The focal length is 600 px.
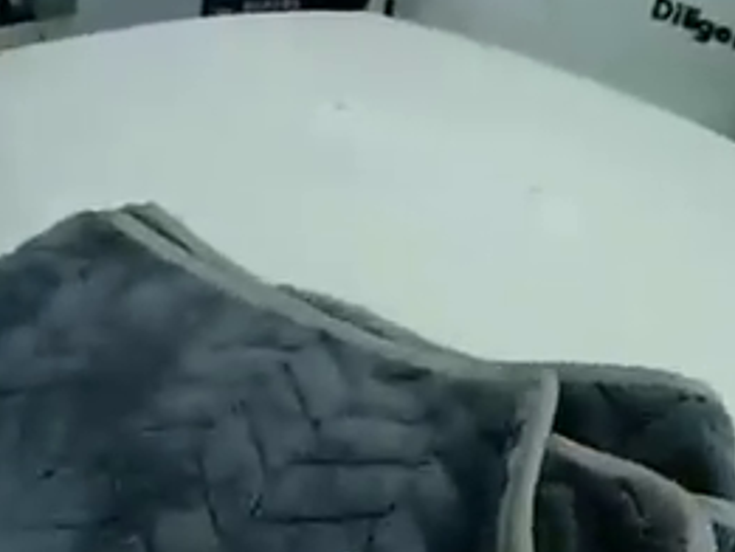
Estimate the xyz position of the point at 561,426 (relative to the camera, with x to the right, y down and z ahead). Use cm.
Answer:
(5.1, 4.0, 14.9)

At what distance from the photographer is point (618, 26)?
90.69 inches

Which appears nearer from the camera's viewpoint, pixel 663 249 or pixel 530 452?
pixel 530 452

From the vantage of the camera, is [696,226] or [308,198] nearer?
[308,198]

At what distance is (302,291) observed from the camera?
25.8cm

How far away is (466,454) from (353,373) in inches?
1.64

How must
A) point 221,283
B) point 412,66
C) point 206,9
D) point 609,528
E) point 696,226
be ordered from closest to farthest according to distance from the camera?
1. point 609,528
2. point 221,283
3. point 696,226
4. point 412,66
5. point 206,9

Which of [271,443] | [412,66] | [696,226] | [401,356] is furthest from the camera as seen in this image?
[412,66]

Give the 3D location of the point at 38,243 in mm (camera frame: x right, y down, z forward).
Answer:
(-125, -16, 201)

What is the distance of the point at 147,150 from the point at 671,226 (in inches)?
15.12

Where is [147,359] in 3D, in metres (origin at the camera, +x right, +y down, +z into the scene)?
(-0.064, 0.022, 0.164)

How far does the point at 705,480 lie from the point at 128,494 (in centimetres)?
14.0

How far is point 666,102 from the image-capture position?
229.6cm

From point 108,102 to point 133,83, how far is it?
2.50 inches

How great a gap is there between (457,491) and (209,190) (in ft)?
0.874

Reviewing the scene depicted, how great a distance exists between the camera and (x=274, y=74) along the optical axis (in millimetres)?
592

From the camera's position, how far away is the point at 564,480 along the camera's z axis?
0.130 m

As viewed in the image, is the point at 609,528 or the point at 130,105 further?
the point at 130,105

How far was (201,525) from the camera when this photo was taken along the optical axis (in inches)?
4.69

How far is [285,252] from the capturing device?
29.8 centimetres

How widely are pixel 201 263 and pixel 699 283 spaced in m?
0.299

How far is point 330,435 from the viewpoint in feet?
0.478

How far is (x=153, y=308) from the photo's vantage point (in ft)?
0.597
